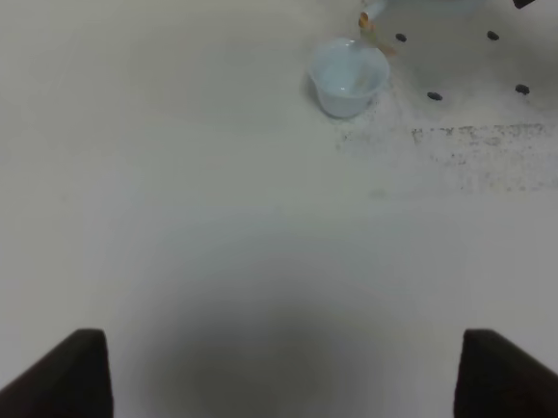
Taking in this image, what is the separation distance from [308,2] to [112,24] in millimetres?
171

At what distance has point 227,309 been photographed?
36.3 centimetres

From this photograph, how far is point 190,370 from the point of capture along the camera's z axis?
0.342m

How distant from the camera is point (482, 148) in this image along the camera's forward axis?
435mm

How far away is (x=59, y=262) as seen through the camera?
37.4 centimetres

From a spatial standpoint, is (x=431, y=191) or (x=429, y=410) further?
(x=431, y=191)

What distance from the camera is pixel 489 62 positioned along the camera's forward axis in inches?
19.04

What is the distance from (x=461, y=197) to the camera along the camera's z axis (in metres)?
0.412

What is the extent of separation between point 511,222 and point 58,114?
335 mm

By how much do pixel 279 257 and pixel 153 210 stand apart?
93mm

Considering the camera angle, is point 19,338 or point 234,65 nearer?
point 19,338

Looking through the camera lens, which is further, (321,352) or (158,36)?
(158,36)

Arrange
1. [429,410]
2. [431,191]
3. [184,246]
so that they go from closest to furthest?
[429,410] < [184,246] < [431,191]

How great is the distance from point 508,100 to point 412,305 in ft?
0.642

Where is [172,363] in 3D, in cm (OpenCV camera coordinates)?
(-6.2, 9.0, 34.3)

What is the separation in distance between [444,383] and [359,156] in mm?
167

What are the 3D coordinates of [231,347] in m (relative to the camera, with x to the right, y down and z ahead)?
(-0.028, 0.082, 0.351)

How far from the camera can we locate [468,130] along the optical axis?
17.50 inches

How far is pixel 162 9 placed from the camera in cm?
50.8

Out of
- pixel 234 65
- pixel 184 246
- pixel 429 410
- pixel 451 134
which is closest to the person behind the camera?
pixel 429 410

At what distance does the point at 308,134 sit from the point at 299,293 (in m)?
0.129

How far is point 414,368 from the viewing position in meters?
0.348

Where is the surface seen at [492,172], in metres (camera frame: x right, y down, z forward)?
(0.152, -0.026, 0.424)
